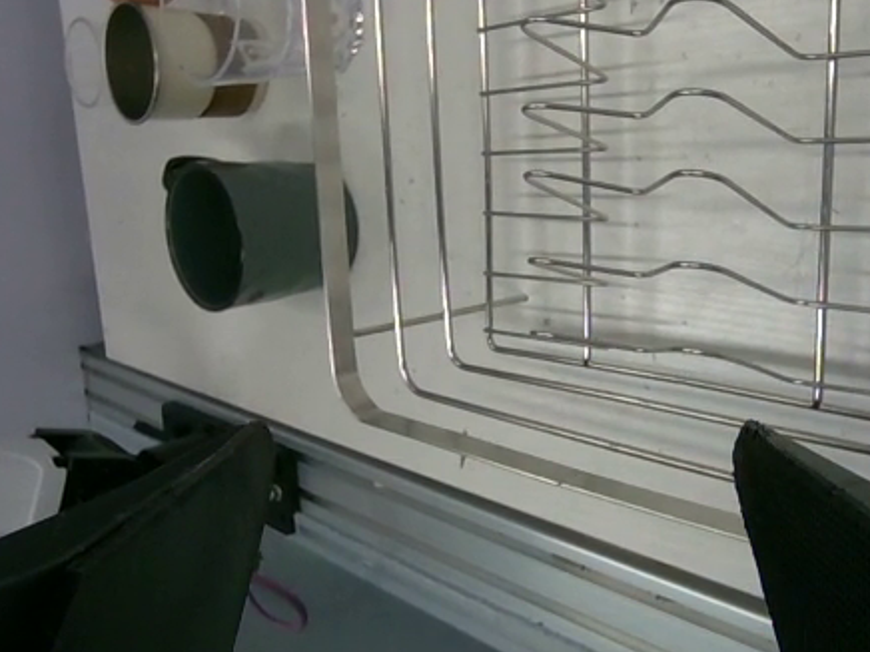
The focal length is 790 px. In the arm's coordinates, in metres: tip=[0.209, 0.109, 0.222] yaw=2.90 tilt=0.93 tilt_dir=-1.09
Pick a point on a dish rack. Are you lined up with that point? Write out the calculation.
Dish rack: at (322, 122)
Spot straight below the gripper: (866, 267)
Error right in the picture ≈ -0.193 m
Error up in the picture ≈ 0.055 m
Picture right, in the arm's axes = (cos(yaw), sin(yaw)) = (cos(2.90), sin(2.90)) = (-0.971, 0.239)
Picture up, in the arm's axes = (-sin(yaw), cos(yaw)) = (-0.239, -0.971)
Move = error right × picture right + error up × picture up = -0.193 × (-0.971, 0.239) + 0.055 × (-0.239, -0.971) = (0.174, -0.100) m
New position = tip + move = (0.209, 0.109) + (0.174, -0.100) = (0.383, 0.009) m
Distance to move = √(0.174² + (-0.100)²) = 0.201 m
Lined up (within 0.02 m)? 0.201 ≥ 0.02, so no
